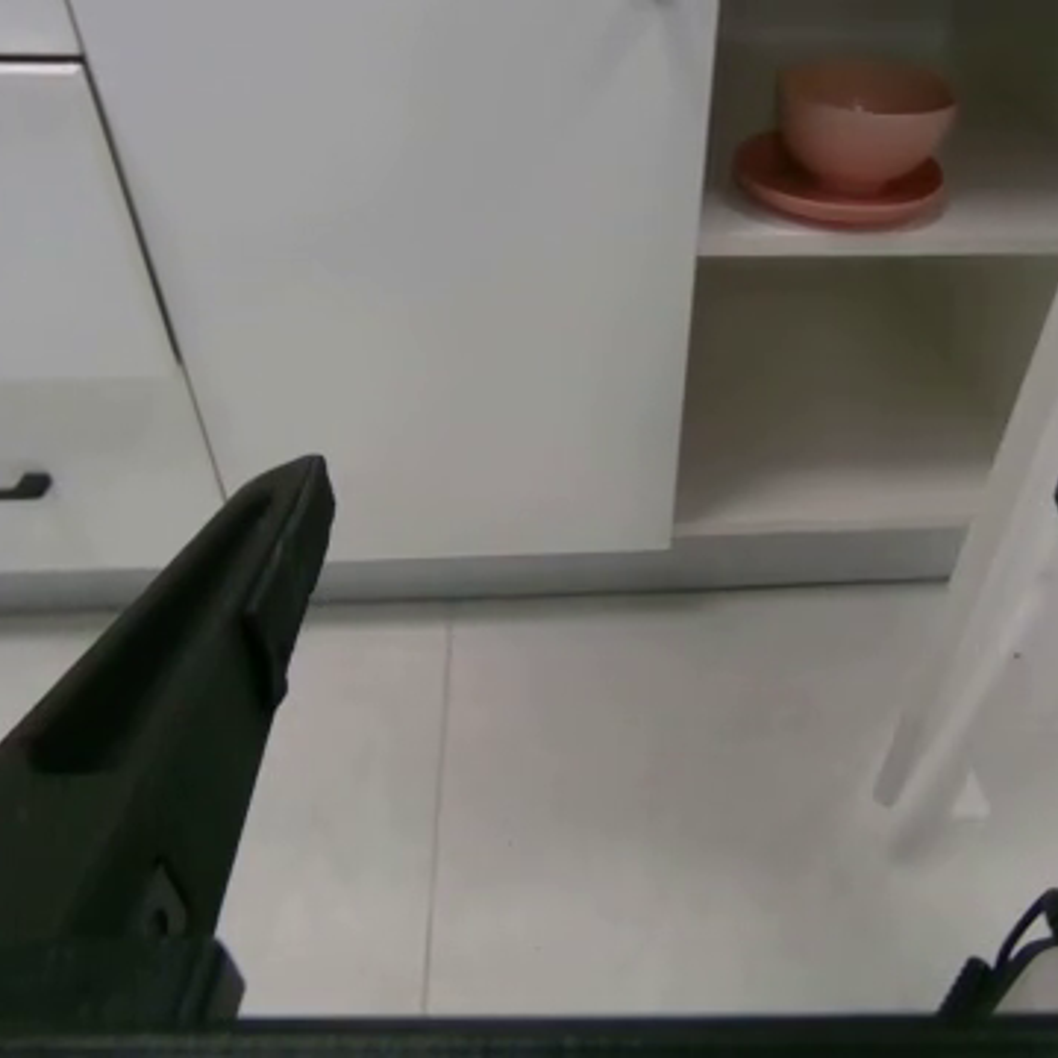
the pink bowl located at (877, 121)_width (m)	0.127
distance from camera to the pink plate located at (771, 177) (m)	0.768
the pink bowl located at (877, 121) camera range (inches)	28.4
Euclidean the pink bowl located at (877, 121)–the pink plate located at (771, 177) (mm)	90
